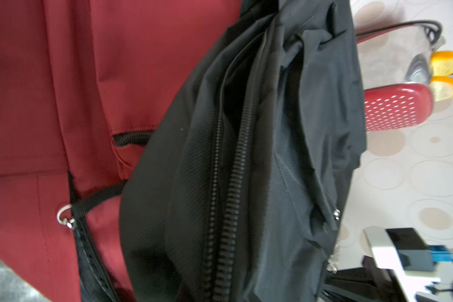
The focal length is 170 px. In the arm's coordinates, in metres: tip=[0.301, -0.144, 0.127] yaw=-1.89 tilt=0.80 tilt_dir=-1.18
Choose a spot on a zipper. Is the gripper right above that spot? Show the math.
Zipper: pixel (138, 137)
Where the gripper would land: (155, 208)
Gap right in the image ≈ -0.022 m
Gap up in the image ≈ 0.061 m
Image right, in the arm's axes = (cos(yaw), sin(yaw)) = (cos(-1.89), sin(-1.89)) = (-0.314, -0.949)
Image up, in the arm's axes = (-sin(yaw), cos(yaw)) = (0.949, -0.314)
Move = gap right × image right + gap up × image up = -0.022 × (-0.314, -0.949) + 0.061 × (0.949, -0.314) = (0.065, 0.002) m
Goal = tip + move = (0.301, -0.144) + (0.065, 0.002) = (0.366, -0.142) m
Distance to move = √(0.065² + 0.002²) = 0.065 m
Lined up (within 0.02 m)? 0.065 ≥ 0.02, so no
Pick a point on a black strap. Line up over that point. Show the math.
Black strap: pixel (81, 208)
Where the gripper would land: (155, 208)
Gap right in the image ≈ -0.057 m
Gap up in the image ≈ 0.013 m
Image right, in the arm's axes = (cos(yaw), sin(yaw)) = (cos(-1.89), sin(-1.89)) = (-0.314, -0.949)
Image up, in the arm's axes = (-sin(yaw), cos(yaw)) = (0.949, -0.314)
Move = gap right × image right + gap up × image up = -0.057 × (-0.314, -0.949) + 0.013 × (0.949, -0.314) = (0.030, 0.050) m
Goal = tip + move = (0.301, -0.144) + (0.030, 0.050) = (0.331, -0.094) m
Distance to move = √(0.030² + 0.050²) = 0.058 m
Lined up before the move (within 0.02 m)? 0.058 ≥ 0.02, so no
